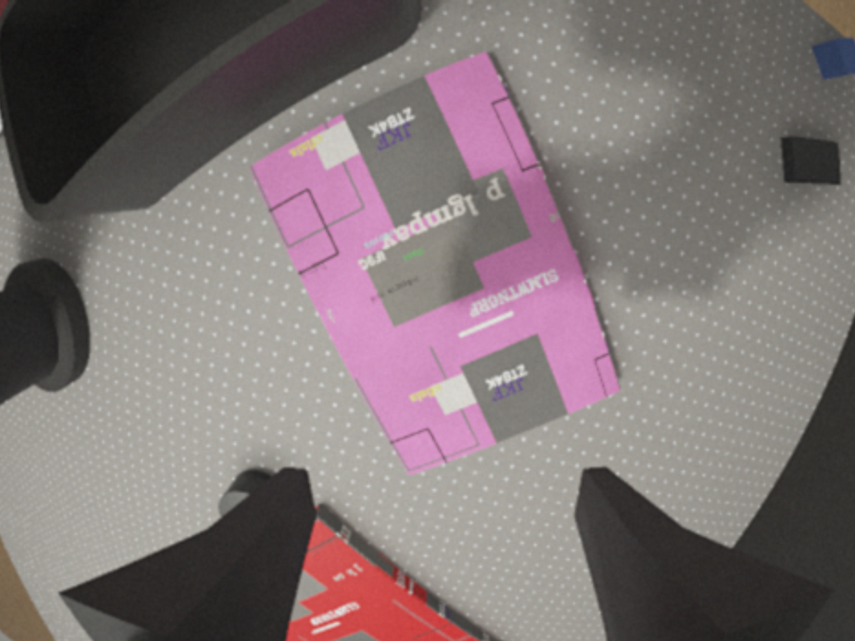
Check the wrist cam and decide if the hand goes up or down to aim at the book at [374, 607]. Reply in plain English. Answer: Go down.
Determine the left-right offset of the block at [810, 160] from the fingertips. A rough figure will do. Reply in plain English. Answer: Should be 20 centimetres right.
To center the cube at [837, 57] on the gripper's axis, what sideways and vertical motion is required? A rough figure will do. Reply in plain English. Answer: The offset is 23 centimetres right and 18 centimetres up.
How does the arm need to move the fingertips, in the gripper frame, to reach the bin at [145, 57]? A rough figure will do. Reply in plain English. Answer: The move is 16 centimetres left, 16 centimetres up and 12 centimetres forward.
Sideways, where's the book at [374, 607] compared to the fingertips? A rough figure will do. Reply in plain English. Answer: Probably 5 centimetres left.
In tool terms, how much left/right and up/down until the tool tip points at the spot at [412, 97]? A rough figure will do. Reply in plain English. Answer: Adjust 1 centimetre left and 11 centimetres up.
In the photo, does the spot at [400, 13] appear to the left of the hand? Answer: yes
